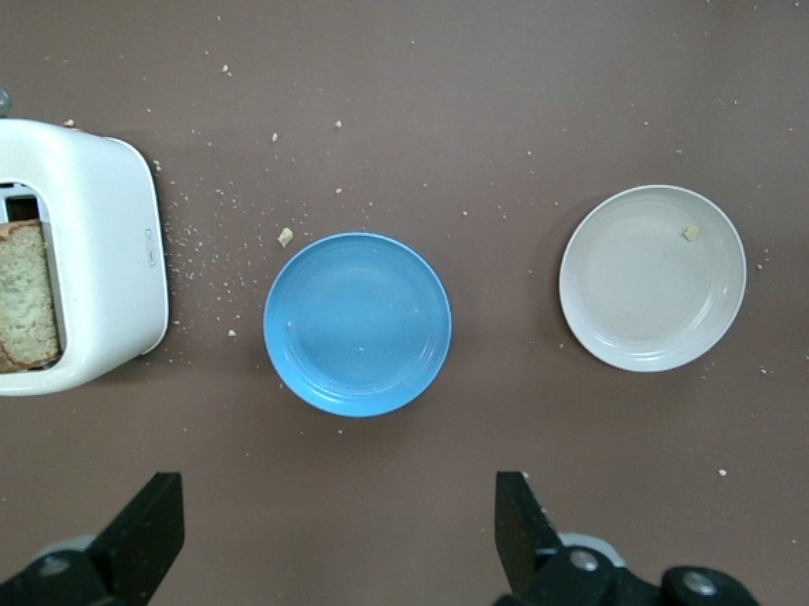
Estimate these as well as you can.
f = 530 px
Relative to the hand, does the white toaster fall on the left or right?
left

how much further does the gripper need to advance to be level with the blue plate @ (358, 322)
41.4 cm

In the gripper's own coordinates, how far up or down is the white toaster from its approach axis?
up by 6.0 cm

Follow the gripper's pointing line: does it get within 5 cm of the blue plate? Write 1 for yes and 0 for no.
1

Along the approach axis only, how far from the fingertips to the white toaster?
27.7 cm

